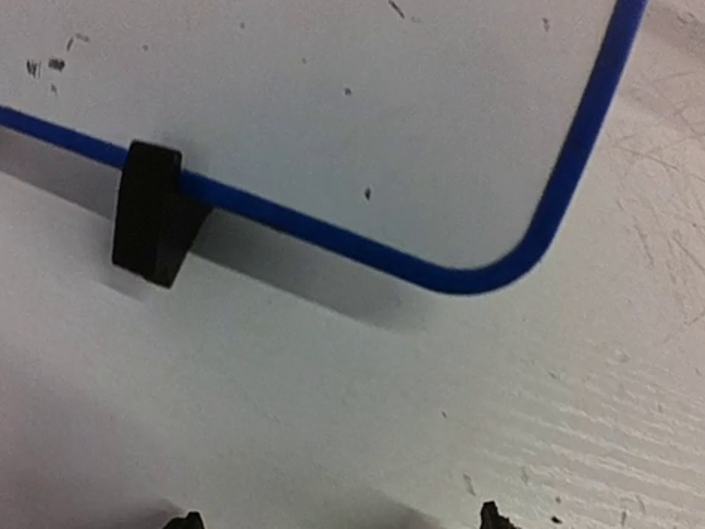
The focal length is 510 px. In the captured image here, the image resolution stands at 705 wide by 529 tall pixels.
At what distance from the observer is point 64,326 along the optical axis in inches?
4.83

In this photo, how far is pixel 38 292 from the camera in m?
0.13

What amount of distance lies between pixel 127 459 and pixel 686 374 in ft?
0.52

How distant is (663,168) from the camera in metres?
0.18

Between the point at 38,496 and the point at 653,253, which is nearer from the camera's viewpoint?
the point at 38,496

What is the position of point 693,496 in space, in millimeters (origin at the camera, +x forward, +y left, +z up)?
(110, -96, -64)

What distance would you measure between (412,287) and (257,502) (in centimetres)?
6.9

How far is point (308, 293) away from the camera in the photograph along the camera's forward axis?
135 millimetres

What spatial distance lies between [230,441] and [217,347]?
0.081 ft

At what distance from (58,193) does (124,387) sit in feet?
0.24

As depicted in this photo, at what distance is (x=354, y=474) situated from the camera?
0.362ft

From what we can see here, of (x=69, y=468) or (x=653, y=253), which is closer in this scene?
(x=69, y=468)

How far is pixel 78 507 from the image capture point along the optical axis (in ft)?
0.32

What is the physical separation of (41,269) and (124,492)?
7.1cm

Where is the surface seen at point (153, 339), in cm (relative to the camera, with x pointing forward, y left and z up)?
(12.3, 5.1, -1.9)

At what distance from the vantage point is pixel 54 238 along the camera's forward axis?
137 millimetres

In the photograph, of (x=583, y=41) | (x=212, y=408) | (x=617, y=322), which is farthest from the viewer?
(x=617, y=322)

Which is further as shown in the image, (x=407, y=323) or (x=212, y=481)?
(x=407, y=323)

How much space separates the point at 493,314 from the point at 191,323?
0.08m

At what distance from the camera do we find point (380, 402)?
0.395 feet

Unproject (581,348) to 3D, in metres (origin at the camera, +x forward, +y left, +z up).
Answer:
(0.133, -0.065, -0.023)

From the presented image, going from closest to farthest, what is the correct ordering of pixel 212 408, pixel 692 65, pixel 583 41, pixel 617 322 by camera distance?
1. pixel 583 41
2. pixel 212 408
3. pixel 617 322
4. pixel 692 65

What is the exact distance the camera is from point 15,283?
0.13 m
